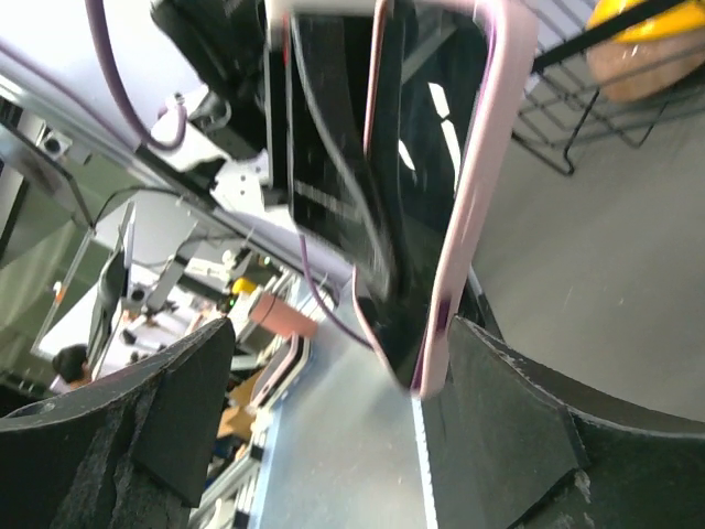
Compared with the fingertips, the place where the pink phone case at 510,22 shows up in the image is higher.
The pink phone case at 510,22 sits 10.1 cm from the gripper's fingertips.
